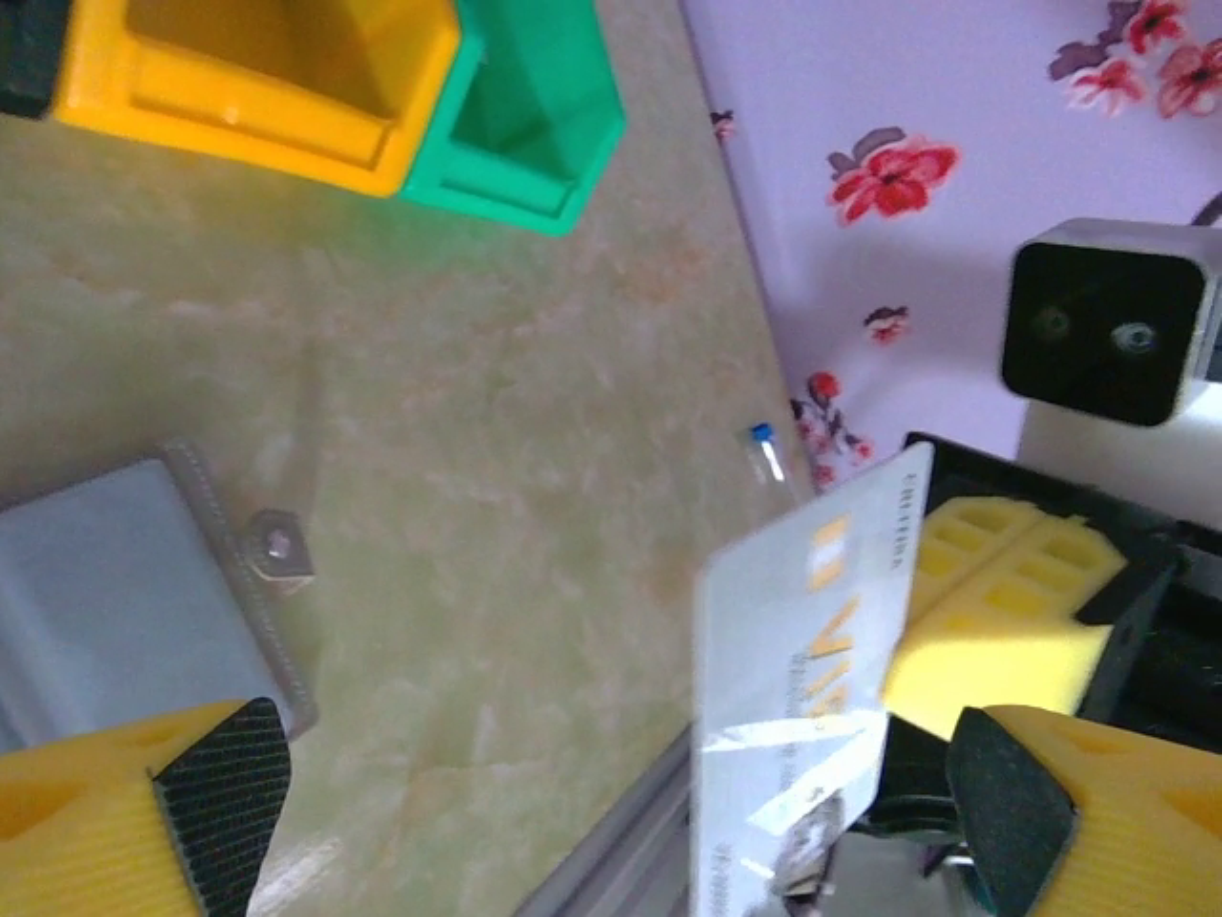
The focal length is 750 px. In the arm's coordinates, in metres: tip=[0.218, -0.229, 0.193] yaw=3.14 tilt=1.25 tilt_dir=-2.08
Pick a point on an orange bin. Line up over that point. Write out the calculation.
Orange bin: pixel (277, 100)
Spot straight below the gripper: (40, 752)
Gap right in the picture ≈ -0.012 m (as if seen from straight overhead; perspective puts the point's pixel right of the landing spot)
Gap up in the picture ≈ 0.195 m
Picture right, in the arm's axes = (cos(yaw), sin(yaw)) = (cos(3.14), sin(3.14)) = (-1.000, 0.002)
Picture up, in the arm's axes = (-sin(yaw), cos(yaw)) = (-0.002, -1.000)
Move = gap right · picture right + gap up · picture up = -0.012 · (-1.000, 0.002) + 0.195 · (-0.002, -1.000) = (0.012, -0.195) m
Goal = tip + move = (0.218, -0.229) + (0.012, -0.195) = (0.230, -0.424) m
Distance to move = √(0.012² + (-0.195)²) = 0.195 m
Lined up before moving (within 0.02 m)? 0.195 ≥ 0.02, so no
